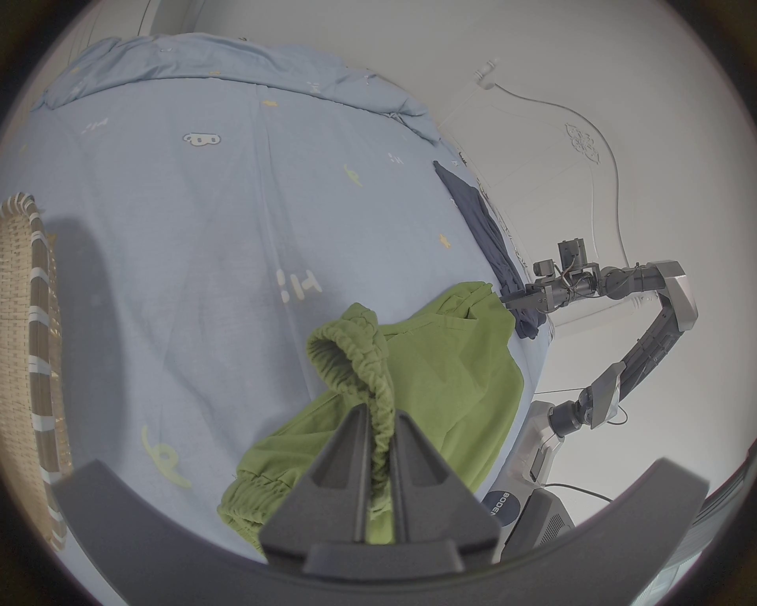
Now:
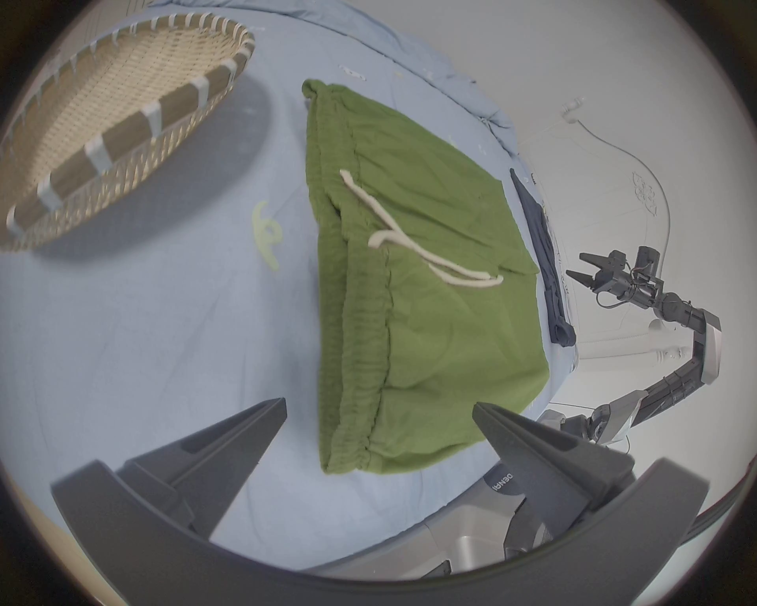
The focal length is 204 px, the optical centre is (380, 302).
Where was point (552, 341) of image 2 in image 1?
[521, 338]
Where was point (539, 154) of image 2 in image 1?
[462, 130]
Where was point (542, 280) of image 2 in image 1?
[496, 280]
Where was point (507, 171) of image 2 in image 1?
[430, 165]
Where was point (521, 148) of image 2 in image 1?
[442, 129]
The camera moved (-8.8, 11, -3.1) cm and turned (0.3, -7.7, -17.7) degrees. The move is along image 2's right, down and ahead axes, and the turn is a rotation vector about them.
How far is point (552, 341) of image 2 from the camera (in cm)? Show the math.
Match in image 1: (521, 338)
Lens distortion: too large to triangulate
Depth by eye ≈ 46.3 cm
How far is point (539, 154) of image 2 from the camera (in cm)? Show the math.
Match in image 1: (462, 130)
Lens distortion: too large to triangulate
Depth by eye ≈ 83.3 cm
